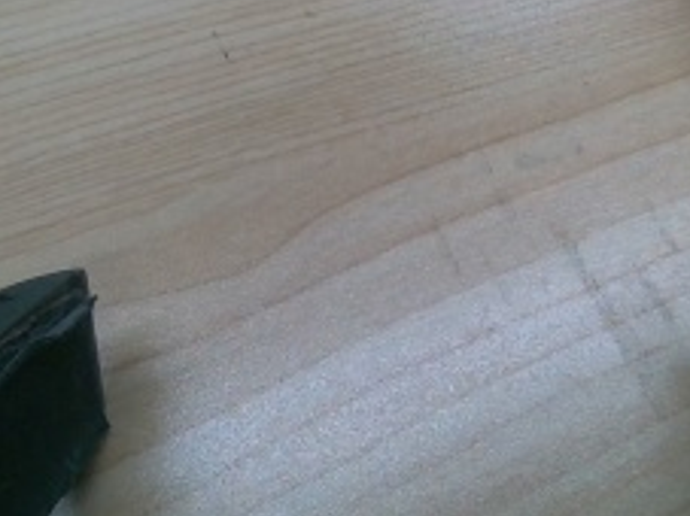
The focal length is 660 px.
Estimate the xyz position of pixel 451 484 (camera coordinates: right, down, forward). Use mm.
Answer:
(15, 32, 92)

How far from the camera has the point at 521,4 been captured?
0.13 meters

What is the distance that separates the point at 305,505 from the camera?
0.09 metres

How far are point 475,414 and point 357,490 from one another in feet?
0.07

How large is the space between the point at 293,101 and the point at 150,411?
6.0cm

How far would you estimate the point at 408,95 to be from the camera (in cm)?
12.2

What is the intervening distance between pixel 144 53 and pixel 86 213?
0.118ft

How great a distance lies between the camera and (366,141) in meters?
0.12

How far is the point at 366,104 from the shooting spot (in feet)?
0.40

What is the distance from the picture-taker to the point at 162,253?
0.11 meters

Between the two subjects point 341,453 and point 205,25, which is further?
point 205,25

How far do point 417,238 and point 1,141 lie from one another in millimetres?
77

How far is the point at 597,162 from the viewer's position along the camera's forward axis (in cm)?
11.5

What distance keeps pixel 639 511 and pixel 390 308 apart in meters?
0.04

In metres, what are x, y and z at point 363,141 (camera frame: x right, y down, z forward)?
(0.003, -0.021, 0.117)

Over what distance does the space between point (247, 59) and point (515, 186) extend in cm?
5.6

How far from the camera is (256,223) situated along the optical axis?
4.36 inches

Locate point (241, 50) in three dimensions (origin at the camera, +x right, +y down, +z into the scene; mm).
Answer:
(-20, -40, 127)

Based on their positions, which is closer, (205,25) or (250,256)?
(250,256)

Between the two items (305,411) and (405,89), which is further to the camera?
(405,89)

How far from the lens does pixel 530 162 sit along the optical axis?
0.12 metres
